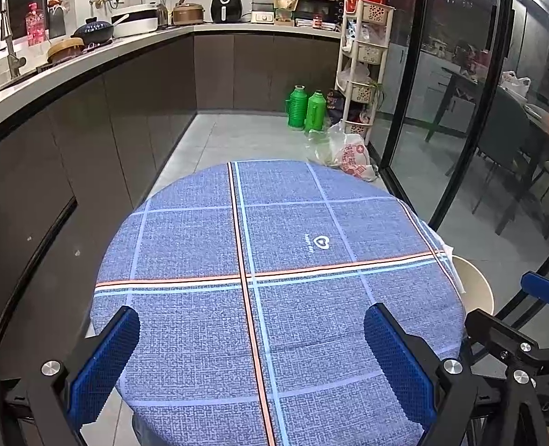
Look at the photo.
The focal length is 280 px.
Tell me how far it is between the spot at (231,18) and the spot at (283,255). Use millimeters. Tell me briefly.
Answer:
approx 2322 mm
Tell me how far it is between the spot at (176,58) and the spot at (369,78). Use millimeters. Tell me briefly.
Answer:
approx 1308 mm
Tell me how far it is between the spot at (141,43) and the spot at (251,388). Use millimeters. Tell me briefly.
Answer:
approx 1413 mm
How far is the spot at (231,18) from me, looking through this camera in millimeters? Tell me briefly.
Answer:
1868 mm.
Distance of the spot at (118,73) from the lens in millimeters? Tell me briefly.
Answer:
The spot at (118,73) sits about 889 mm away.
Next: depth of the spot at (369,78) minus depth of the spot at (141,43). Use millimeters. Tell me briefly.
Answer:
647 mm, approximately.
What distance separates the spot at (283,255) from the camera in millimeters? Tell me briefly.
Answer:
Maybe 407 mm.
